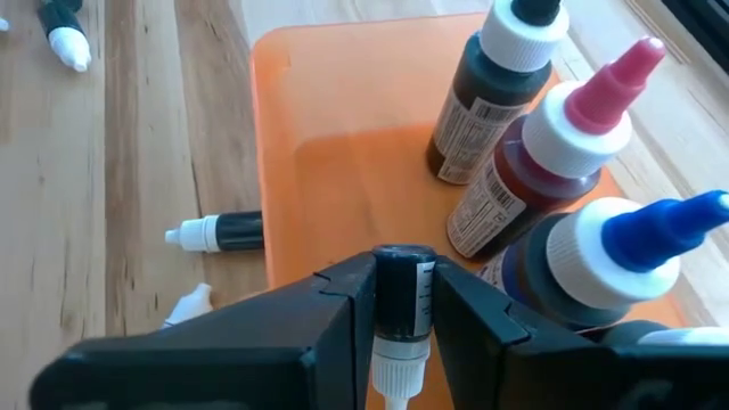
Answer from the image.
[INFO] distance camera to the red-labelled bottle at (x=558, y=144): 4 inches
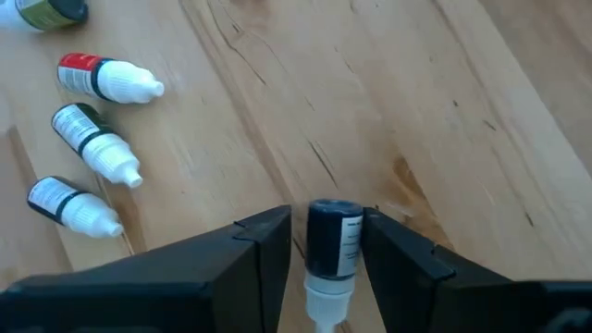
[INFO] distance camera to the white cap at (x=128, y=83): 4 inches
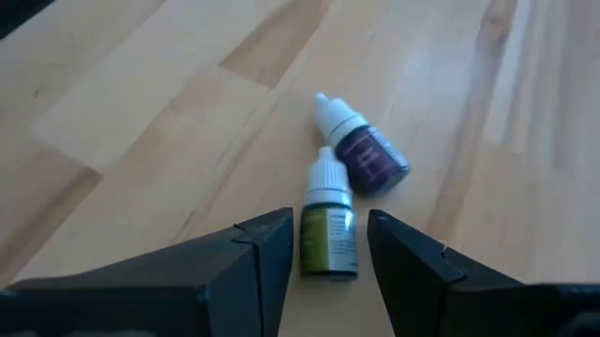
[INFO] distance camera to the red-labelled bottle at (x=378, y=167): 4 inches
